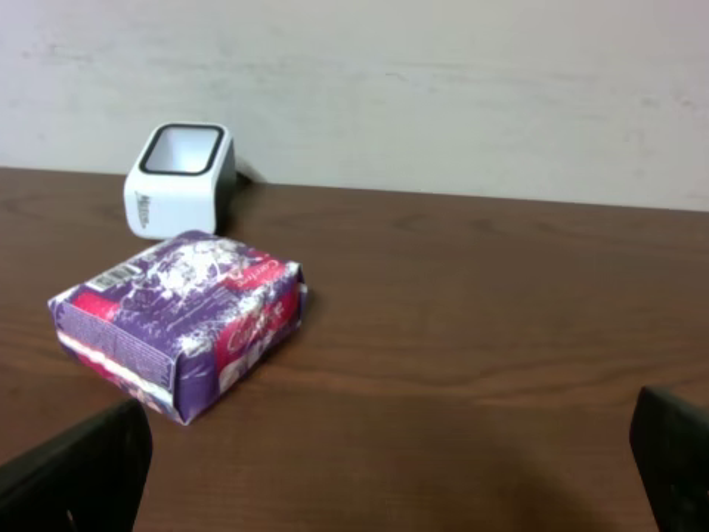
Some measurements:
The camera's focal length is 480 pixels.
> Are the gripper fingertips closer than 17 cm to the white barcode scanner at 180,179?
no
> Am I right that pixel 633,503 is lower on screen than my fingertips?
yes
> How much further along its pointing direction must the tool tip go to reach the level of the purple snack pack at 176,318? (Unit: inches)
7 in
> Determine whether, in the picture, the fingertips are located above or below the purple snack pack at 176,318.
below
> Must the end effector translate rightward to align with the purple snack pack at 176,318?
no
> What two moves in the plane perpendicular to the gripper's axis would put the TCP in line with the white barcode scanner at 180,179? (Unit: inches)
left: 8 in, down: 2 in
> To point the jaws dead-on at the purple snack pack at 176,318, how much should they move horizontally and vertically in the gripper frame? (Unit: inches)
left: 5 in, down: 3 in
